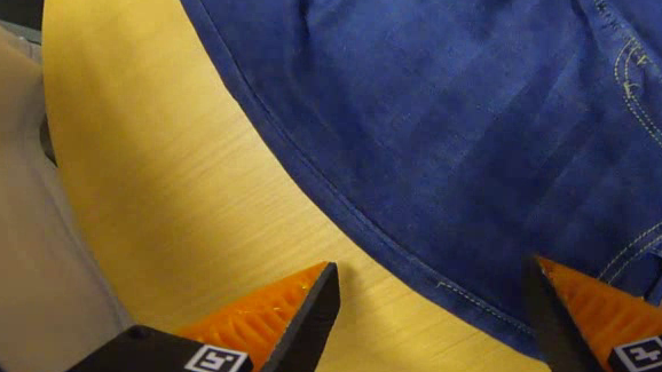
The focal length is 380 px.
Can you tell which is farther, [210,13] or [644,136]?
[210,13]

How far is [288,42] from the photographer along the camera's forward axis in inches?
6.78

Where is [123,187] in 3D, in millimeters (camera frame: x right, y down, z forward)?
(-130, 9, 202)

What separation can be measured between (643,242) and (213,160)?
0.725 feet

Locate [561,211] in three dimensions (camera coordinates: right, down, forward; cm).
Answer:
(10.2, 1.7, 14.2)

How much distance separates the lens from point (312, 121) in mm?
170

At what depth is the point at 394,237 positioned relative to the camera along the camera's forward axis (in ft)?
0.525

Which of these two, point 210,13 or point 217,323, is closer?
point 217,323

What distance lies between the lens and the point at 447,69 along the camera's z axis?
0.508 feet

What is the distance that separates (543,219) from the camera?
0.475ft

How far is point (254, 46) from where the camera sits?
0.177m

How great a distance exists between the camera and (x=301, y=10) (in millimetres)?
171

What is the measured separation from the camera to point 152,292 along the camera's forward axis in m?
0.199

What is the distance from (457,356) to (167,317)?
0.164 metres

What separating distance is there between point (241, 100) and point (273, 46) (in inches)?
1.37

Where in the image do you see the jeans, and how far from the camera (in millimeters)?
(475, 36), 151 millimeters

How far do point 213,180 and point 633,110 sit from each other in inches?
8.64
